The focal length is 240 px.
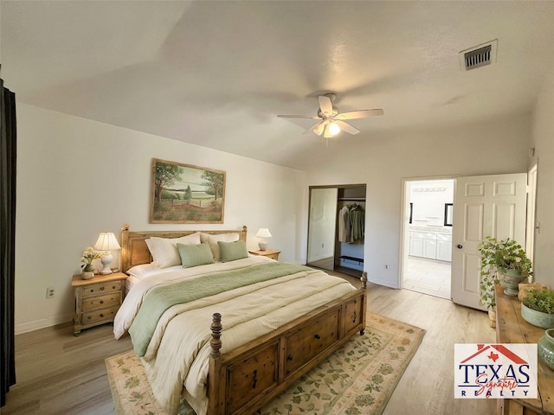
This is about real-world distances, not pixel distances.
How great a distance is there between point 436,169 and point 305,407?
4006 millimetres

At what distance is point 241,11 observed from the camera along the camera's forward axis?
167 cm

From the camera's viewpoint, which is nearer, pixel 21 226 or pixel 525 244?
pixel 21 226

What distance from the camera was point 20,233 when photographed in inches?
101

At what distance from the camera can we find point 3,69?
2096mm

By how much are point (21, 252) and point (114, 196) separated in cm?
107

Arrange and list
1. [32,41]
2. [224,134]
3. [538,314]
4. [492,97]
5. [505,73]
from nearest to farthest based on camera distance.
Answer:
[538,314] < [32,41] < [505,73] < [492,97] < [224,134]

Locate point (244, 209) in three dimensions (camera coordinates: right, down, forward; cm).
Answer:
(-66, 4, 480)

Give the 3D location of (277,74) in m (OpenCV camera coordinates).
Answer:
(0.00, -1.37, 2.42)

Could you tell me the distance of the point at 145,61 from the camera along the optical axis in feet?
7.20

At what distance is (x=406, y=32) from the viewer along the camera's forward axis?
5.95 ft

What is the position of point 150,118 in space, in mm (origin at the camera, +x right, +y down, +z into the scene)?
(-1694, -1197, 3141)

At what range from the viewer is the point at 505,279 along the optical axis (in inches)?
88.7

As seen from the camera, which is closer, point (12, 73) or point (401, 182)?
point (12, 73)

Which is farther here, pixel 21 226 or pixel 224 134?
pixel 224 134

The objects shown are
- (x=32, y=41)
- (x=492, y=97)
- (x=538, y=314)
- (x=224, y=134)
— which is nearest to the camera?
(x=538, y=314)

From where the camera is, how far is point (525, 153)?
10.7ft

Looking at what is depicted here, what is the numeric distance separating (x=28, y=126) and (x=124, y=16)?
1921mm

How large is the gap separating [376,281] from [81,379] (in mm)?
4525

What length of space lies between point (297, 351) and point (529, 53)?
322cm

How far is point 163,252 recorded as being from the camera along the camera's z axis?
3211mm

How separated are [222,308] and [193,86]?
2.32 meters

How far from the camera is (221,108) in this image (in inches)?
124
